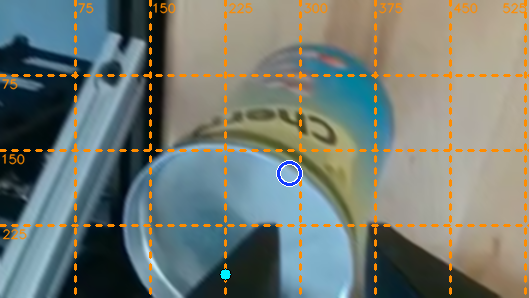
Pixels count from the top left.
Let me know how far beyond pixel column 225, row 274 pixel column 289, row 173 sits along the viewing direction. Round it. Pixel column 289, row 173 sits 0.06 m further back.
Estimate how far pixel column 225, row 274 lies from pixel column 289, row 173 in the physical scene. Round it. My estimate is 0.06 m.
